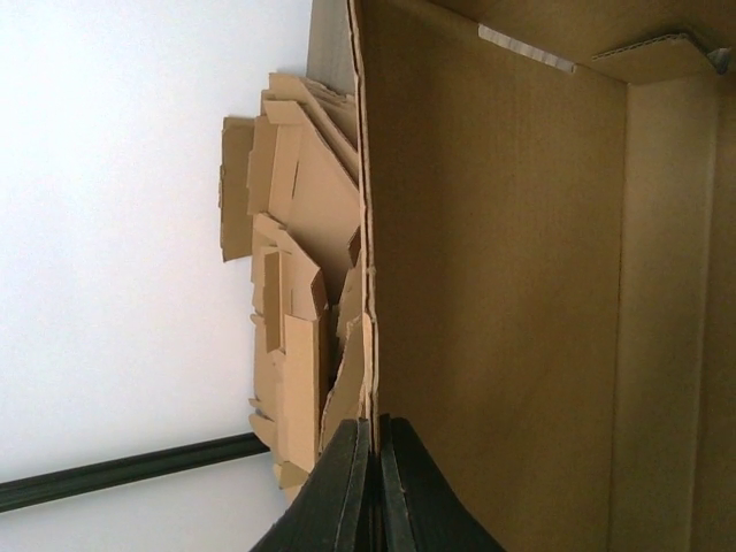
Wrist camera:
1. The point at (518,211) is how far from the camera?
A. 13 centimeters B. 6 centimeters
A. 13 centimeters
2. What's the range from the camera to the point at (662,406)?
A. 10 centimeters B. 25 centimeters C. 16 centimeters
C. 16 centimeters
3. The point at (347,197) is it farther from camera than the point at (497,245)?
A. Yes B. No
A. Yes
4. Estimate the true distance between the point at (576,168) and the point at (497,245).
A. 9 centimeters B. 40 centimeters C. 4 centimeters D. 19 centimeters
C. 4 centimeters
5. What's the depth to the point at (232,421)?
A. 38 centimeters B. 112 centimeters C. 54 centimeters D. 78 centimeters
D. 78 centimeters
